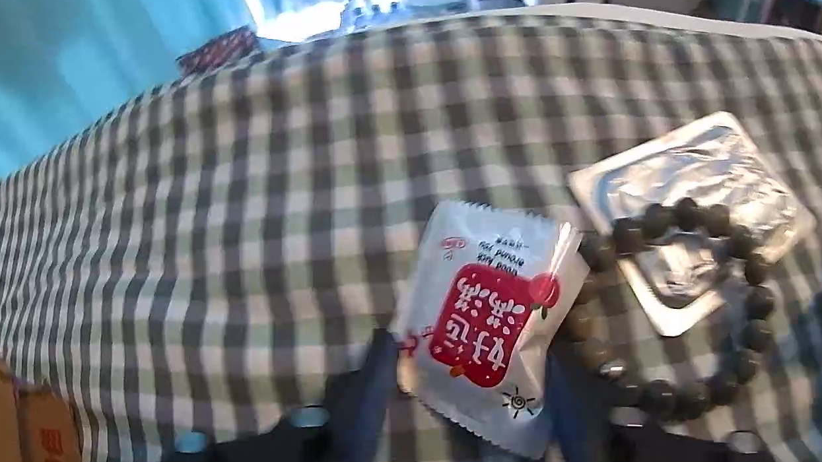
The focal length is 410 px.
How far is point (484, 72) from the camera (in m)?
0.161
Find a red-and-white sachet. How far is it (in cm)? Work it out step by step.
Position in the image: (492, 320)
Edges: (462, 427), (510, 209)
Span in the image = √((510 - 462)² + (427 - 209)²) = 223 px
Real span ≈ 6.4 cm
Distance from the camera = focal length × real span / span in the image = 410 × 6.4 / 223 = 11.8 cm
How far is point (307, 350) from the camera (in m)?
0.121
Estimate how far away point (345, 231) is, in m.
0.138
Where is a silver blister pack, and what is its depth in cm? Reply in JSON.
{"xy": [693, 195], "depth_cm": 13.4}
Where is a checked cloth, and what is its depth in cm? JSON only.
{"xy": [251, 195], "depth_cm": 14.6}
